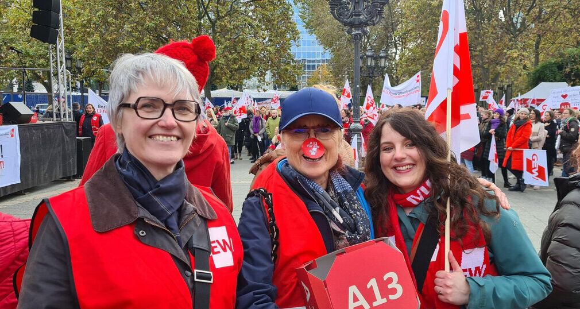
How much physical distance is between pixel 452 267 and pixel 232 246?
106 cm

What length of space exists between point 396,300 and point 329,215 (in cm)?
55

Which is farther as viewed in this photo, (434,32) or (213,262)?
(434,32)

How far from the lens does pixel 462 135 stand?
2.46m

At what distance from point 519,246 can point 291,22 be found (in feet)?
65.4

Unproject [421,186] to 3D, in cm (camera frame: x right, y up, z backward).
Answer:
(66, -16, -213)

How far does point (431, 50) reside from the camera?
86.4 feet

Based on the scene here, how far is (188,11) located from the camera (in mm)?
19016

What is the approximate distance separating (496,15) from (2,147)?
25455mm

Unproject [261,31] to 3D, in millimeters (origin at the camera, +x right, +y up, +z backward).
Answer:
(-1337, 5793, -19906)

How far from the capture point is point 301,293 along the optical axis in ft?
5.63

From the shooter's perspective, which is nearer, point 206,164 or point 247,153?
point 206,164

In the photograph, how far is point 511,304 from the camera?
188 centimetres

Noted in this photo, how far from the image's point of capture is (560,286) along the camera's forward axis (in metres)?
2.18

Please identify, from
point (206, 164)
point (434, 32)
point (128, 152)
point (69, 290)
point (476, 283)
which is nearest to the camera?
point (69, 290)

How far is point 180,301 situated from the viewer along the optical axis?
1365 millimetres

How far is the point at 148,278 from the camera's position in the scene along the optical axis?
1.32 m

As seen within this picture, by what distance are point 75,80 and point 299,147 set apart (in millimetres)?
27905

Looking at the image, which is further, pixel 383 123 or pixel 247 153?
pixel 247 153

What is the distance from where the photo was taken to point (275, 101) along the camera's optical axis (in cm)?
1852

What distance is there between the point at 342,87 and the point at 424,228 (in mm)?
37551

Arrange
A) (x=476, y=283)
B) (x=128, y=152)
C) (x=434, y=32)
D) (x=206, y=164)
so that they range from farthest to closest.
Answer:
(x=434, y=32)
(x=206, y=164)
(x=476, y=283)
(x=128, y=152)

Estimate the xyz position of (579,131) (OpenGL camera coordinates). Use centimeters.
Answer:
(701, 56, -1023)
